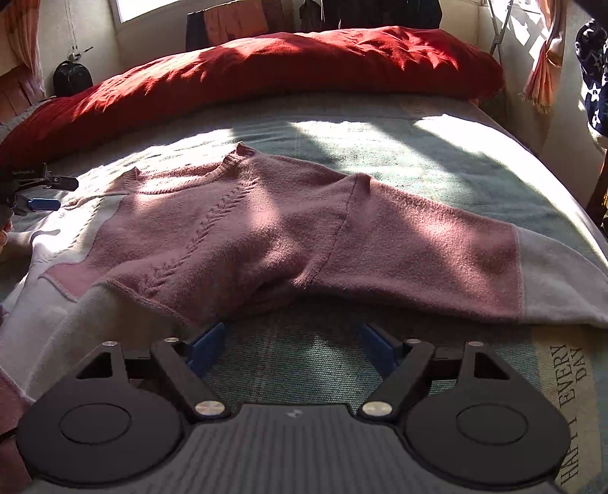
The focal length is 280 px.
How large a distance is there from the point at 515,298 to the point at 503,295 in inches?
0.48

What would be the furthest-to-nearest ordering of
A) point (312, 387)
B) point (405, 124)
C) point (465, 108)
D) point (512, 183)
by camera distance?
point (465, 108) > point (405, 124) > point (512, 183) > point (312, 387)

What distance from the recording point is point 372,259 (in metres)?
0.217

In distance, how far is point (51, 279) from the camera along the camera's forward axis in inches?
7.63

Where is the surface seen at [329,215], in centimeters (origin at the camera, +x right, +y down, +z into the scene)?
(3.1, -4.1, 24.9)

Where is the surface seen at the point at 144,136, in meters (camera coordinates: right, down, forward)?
(-0.351, -0.292, 0.547)

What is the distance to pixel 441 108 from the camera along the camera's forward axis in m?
0.491

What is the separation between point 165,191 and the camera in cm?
32.8

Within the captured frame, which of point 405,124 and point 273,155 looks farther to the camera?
point 405,124

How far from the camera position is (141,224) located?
0.287 metres

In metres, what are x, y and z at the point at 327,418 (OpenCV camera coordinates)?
(0.007, 0.033, 0.053)

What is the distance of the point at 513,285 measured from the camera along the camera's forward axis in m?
0.188

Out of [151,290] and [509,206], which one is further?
[509,206]

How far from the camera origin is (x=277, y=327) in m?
0.198

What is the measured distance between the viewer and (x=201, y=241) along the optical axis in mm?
223

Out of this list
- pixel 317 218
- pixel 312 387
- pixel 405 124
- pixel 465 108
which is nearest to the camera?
pixel 312 387

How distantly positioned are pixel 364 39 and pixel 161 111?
22.00 inches

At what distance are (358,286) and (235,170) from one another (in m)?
0.216

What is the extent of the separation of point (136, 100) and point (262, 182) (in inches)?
21.27

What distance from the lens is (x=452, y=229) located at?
0.783 feet

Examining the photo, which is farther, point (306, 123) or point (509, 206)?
point (306, 123)

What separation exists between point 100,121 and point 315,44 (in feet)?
1.942

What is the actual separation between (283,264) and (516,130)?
2.132 metres
